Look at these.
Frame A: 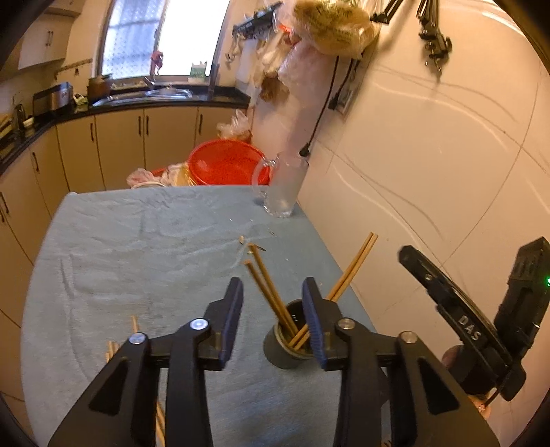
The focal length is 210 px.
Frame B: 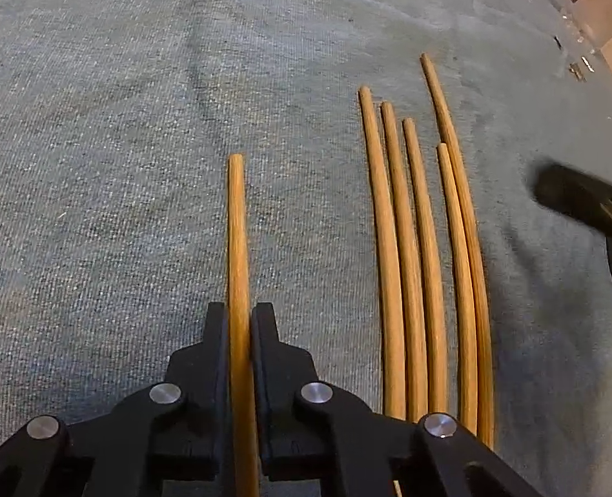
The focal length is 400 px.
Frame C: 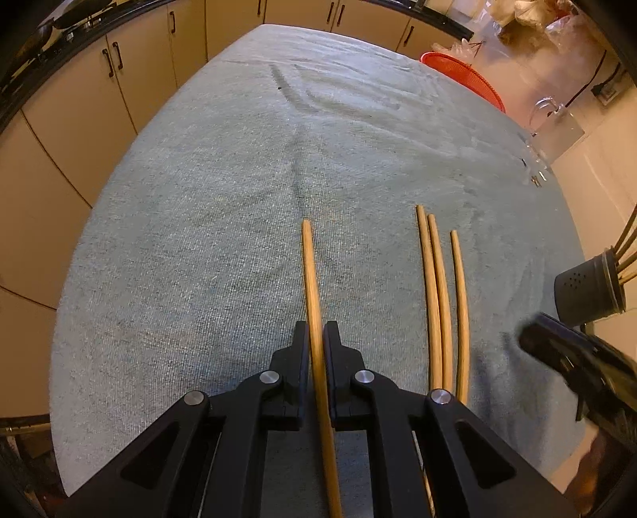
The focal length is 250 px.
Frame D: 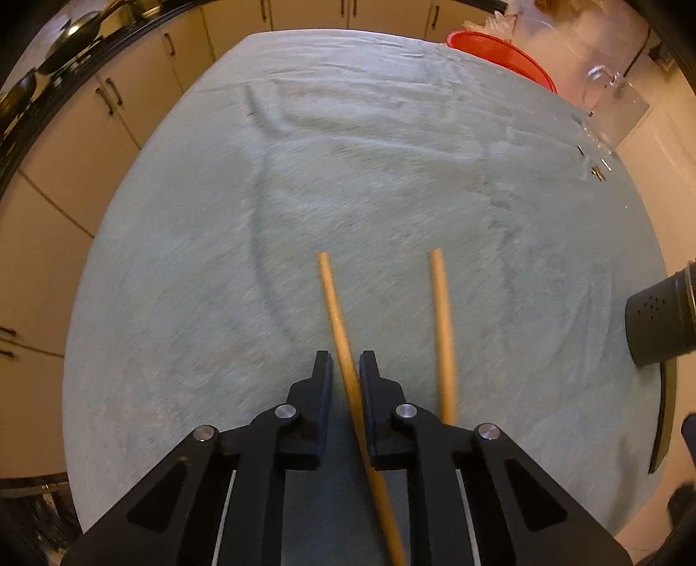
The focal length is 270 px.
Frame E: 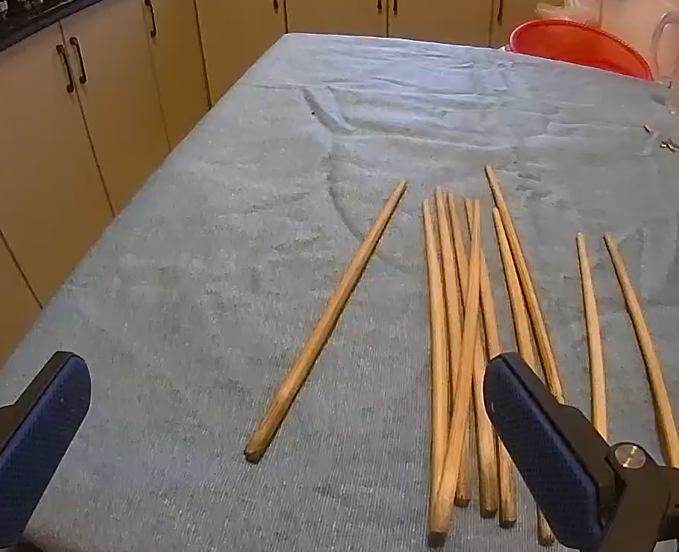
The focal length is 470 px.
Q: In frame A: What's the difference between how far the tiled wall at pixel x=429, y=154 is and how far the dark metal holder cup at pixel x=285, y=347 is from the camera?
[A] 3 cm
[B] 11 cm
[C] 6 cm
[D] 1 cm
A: B
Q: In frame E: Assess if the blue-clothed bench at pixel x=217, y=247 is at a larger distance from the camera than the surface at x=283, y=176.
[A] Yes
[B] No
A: B
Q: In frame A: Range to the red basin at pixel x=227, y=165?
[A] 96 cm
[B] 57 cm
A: A
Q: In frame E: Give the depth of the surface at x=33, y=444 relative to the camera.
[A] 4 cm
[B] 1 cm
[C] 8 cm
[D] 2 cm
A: C
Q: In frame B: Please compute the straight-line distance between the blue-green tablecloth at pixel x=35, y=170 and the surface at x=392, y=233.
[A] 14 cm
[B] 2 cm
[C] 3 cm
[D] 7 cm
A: A
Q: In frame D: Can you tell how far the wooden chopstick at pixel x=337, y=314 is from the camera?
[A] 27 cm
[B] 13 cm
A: B
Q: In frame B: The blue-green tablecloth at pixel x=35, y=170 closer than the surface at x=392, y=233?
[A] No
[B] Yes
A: B
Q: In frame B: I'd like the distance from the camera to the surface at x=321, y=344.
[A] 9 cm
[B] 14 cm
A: B
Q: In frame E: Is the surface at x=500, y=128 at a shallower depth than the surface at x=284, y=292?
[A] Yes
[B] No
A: B
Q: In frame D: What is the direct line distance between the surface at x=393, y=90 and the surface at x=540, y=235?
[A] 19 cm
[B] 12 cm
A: A
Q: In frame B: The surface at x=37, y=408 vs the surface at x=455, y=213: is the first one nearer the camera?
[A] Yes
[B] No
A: A
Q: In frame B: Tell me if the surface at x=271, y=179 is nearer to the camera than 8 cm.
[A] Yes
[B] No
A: B
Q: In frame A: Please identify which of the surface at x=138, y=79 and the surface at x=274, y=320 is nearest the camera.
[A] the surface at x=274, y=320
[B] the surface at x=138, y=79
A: A
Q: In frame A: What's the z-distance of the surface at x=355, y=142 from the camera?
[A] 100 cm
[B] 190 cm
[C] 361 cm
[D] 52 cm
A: D
